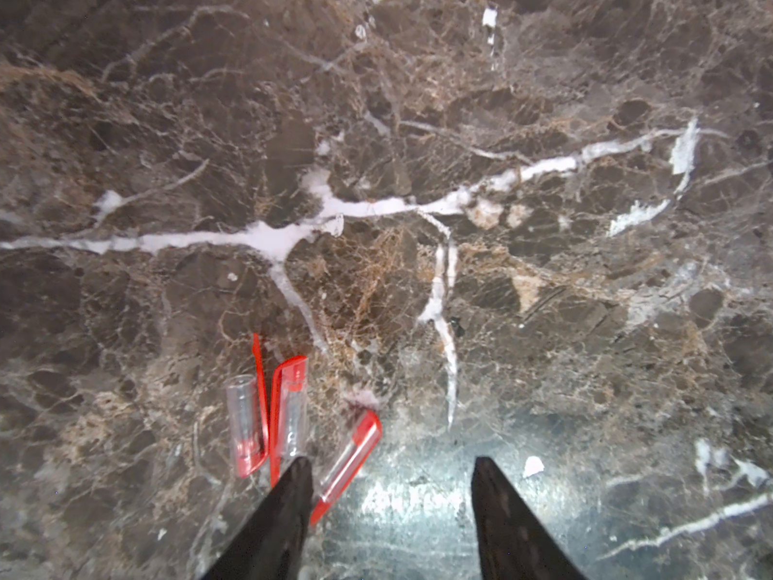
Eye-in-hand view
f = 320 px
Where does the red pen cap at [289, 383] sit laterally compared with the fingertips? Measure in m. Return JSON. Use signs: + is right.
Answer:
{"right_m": -0.039}
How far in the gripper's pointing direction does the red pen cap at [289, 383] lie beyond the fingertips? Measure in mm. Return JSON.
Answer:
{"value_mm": 32}
